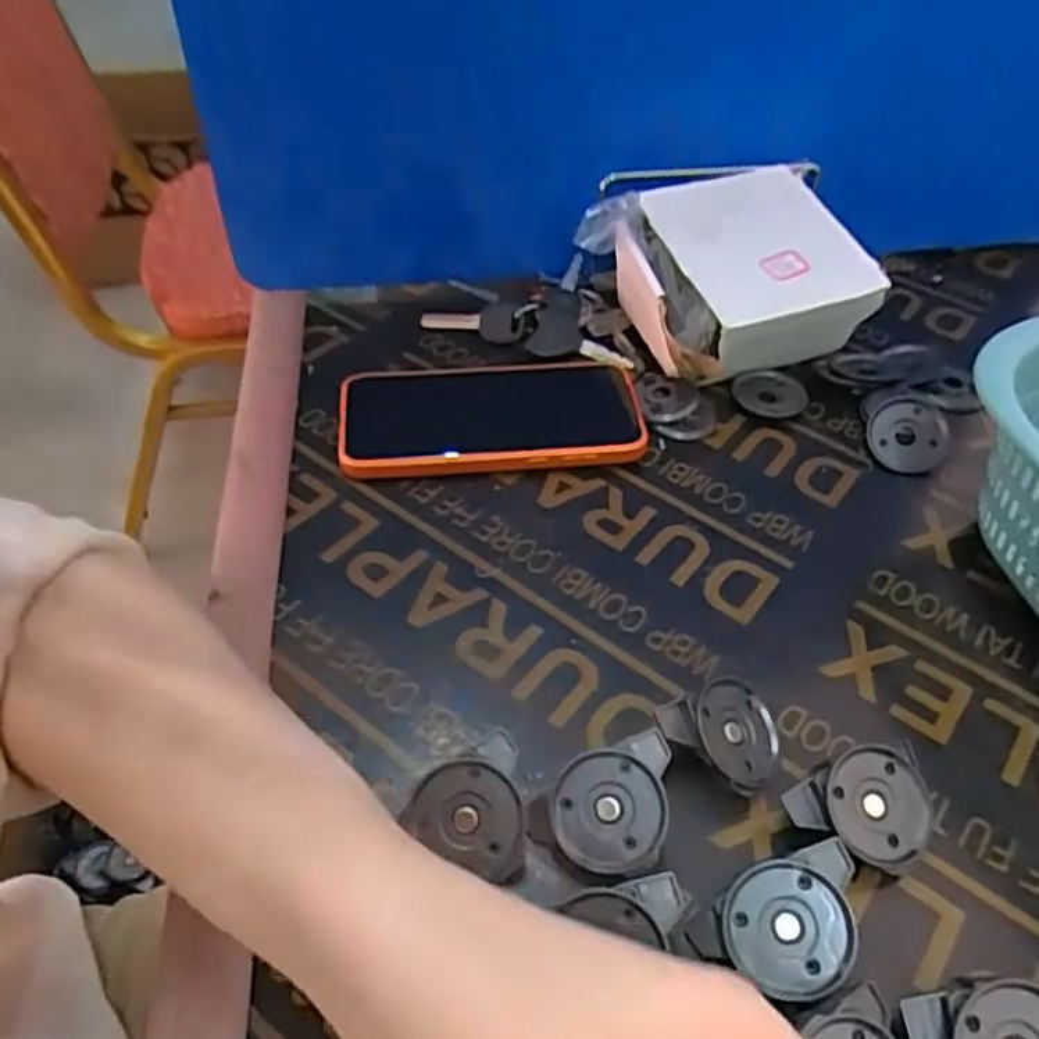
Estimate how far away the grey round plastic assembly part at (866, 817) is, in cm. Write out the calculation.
Edge pixels: (783, 807), (933, 808)
Actual span across the line of sight ~ 5.7 cm
Span in the image = sqrt((933 - 783)**2 + (808 - 807)**2) = 150 px
Focal length ~ 850 px
Distance from the camera = focal length * actual span / span in the image = 850 * 5.7 / 150 = 32.3 cm
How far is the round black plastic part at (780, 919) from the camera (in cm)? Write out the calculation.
Edge pixels: (810, 846), (809, 1003)
Actual span across the line of sight ~ 5.4 cm
Span in the image = sqrt((810 - 809)**2 + (1003 - 846)**2) = 157 px
Distance from the camera = focal length * actual span / span in the image = 850 * 5.4 / 157 = 29.2 cm
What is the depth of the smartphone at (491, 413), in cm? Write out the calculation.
Edge pixels: (338, 427), (640, 411)
Actual span across the line of sight ~ 17.0 cm
Span in the image = sqrt((640 - 338)**2 + (427 - 411)**2) = 302 px
Distance from the camera = focal length * actual span / span in the image = 850 * 17.0 / 302 = 47.8 cm
